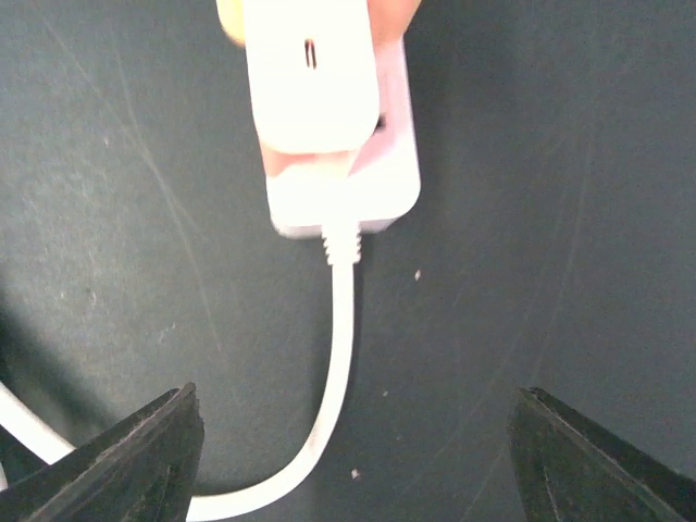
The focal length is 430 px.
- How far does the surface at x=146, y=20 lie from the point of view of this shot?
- 16.2 centimetres
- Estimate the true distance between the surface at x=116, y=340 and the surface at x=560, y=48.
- 21.7 centimetres
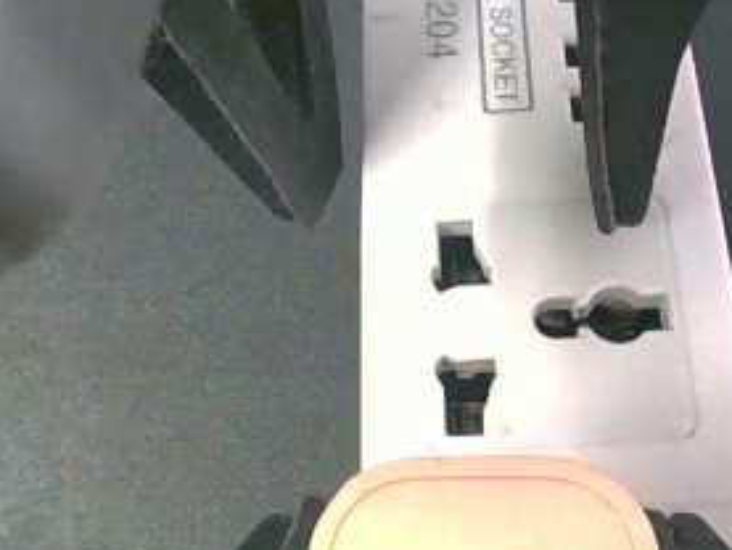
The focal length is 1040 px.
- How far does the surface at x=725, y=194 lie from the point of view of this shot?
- 17.3 centimetres
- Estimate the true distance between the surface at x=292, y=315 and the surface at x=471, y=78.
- 5.0 centimetres
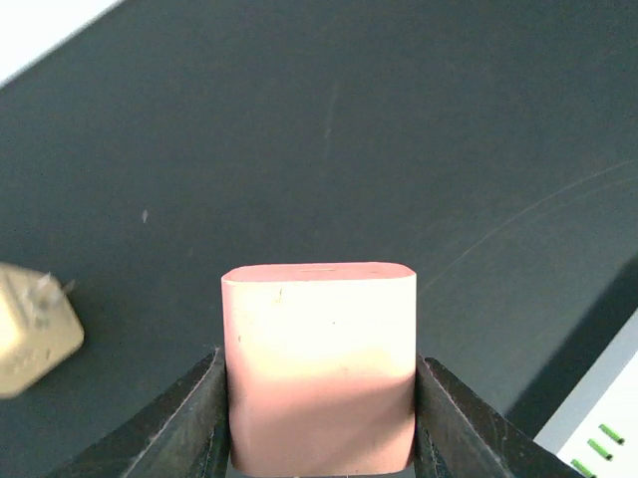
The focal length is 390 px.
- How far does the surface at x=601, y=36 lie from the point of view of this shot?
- 27.8 centimetres
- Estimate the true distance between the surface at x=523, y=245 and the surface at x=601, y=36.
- 17.1 centimetres
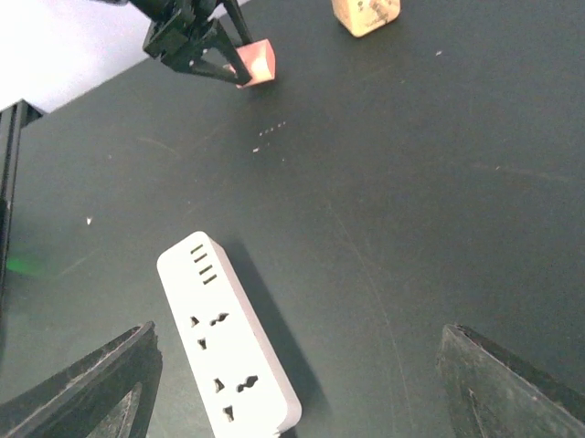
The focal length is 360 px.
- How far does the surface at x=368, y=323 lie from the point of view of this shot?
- 25.0 centimetres
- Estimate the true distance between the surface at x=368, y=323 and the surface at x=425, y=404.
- 5.9 centimetres
